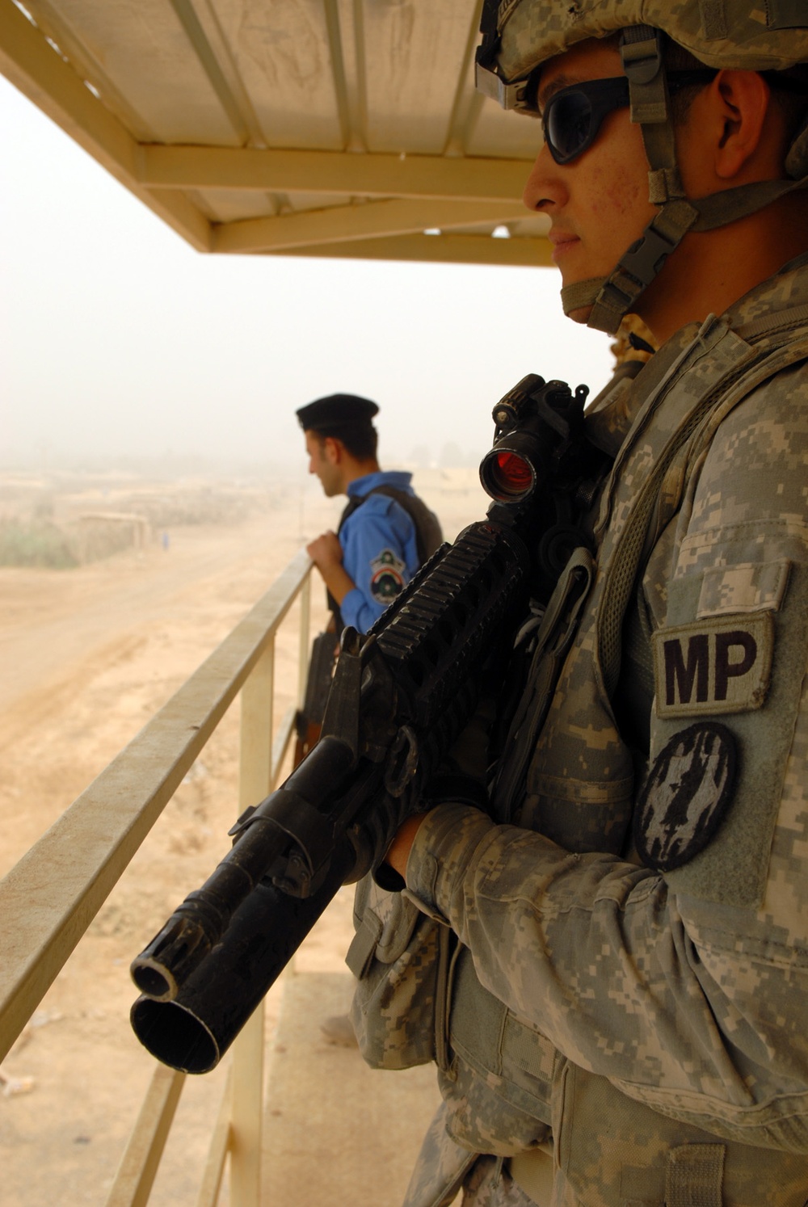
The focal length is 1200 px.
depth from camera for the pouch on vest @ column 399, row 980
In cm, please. 100.6
